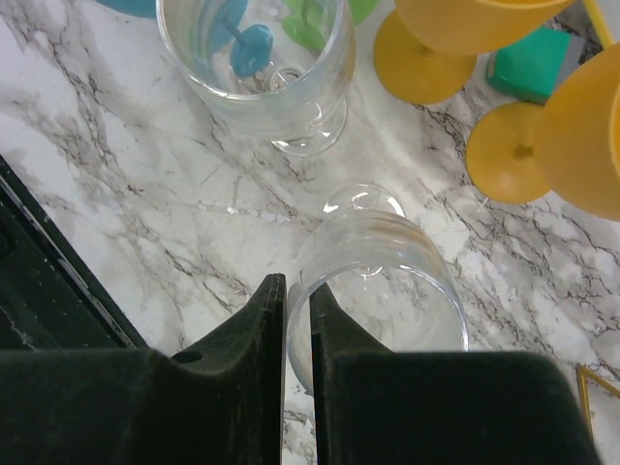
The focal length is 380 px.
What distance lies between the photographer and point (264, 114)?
0.132 meters

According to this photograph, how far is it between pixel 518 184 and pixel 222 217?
0.230m

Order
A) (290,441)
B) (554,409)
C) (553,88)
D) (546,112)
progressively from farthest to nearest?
(290,441), (553,88), (546,112), (554,409)

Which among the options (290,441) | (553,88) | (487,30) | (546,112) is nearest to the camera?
(487,30)

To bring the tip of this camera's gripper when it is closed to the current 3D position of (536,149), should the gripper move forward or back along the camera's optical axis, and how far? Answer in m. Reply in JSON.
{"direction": "forward", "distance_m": 0.035}

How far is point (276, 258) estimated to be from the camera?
30.8 centimetres

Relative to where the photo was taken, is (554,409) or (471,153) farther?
(471,153)

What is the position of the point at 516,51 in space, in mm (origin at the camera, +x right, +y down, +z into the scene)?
(138, -124, 254)

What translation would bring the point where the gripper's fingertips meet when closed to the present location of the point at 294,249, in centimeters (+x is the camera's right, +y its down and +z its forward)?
(-0.9, -0.8, 15.6)

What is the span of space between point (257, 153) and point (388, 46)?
0.126 metres

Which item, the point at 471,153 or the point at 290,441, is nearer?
the point at 471,153

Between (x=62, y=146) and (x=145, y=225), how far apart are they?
94mm

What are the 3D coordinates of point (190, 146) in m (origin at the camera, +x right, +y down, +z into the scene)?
(-0.097, -0.070, 0.301)

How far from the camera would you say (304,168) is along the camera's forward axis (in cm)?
29.6

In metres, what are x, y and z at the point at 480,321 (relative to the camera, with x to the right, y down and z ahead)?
(0.134, 0.069, 0.303)

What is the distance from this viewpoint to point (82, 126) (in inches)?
12.01

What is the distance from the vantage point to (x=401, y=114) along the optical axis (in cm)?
28.6

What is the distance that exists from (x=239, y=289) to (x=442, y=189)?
18.0 cm

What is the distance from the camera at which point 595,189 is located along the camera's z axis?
0.469ft

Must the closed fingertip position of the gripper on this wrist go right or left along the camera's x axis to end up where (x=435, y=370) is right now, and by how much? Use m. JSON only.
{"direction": "right", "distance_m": 0.016}

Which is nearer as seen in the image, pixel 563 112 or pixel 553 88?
pixel 563 112

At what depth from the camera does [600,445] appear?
12.18 inches

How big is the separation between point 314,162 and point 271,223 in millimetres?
59

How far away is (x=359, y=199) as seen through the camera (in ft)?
0.975

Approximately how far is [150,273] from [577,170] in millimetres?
301

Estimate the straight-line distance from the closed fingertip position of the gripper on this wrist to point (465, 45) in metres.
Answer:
0.122

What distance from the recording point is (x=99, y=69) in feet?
0.977
